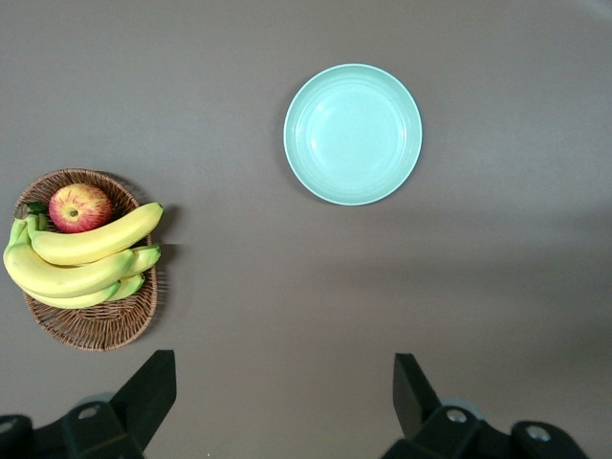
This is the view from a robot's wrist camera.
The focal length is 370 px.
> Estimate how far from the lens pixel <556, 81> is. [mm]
Approximately 544mm
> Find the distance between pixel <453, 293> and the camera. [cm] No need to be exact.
Approximately 59cm
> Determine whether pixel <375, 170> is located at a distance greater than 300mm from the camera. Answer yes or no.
Yes
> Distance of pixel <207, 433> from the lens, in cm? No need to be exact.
Approximately 63cm
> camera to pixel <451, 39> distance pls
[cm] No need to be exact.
Approximately 53cm
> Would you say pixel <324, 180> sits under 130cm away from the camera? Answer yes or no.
Yes
